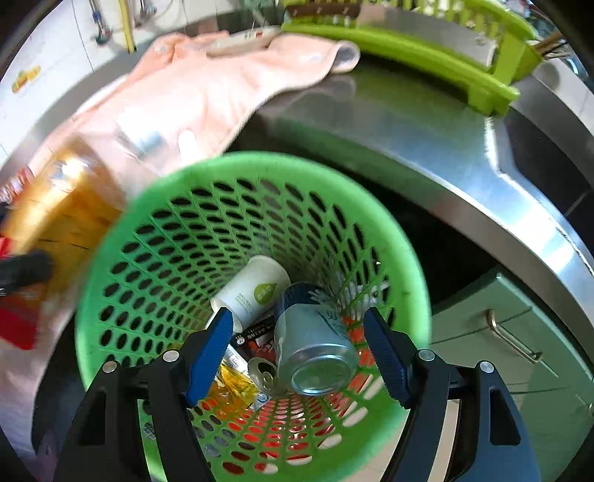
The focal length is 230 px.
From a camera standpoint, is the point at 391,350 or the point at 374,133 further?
the point at 374,133

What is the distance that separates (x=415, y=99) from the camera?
183 millimetres

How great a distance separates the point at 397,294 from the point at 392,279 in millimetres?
11

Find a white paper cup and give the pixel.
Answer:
[256,289]

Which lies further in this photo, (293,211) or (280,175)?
(293,211)

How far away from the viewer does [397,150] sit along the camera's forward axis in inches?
5.45

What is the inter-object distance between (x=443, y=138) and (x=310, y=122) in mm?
114

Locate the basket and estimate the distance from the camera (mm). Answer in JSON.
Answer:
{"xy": [259, 163], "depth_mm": 182}

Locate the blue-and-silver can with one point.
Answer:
(316,345)

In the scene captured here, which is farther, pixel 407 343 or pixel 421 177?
pixel 421 177

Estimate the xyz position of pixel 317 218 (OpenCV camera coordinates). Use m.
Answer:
(0.019, -0.030, 0.201)

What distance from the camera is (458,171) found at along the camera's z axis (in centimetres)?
12.8

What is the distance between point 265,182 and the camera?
0.195 m

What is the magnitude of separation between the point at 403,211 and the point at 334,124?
3.49 inches

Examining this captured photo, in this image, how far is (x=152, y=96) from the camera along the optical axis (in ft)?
0.741

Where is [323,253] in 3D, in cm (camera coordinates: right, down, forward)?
(2.6, 0.2, 22.5)

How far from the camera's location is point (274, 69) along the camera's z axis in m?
0.190

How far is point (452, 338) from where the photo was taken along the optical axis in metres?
0.246

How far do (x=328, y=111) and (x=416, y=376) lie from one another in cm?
19.2

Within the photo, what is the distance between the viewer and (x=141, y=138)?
6.52 inches

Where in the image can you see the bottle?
(67,207)
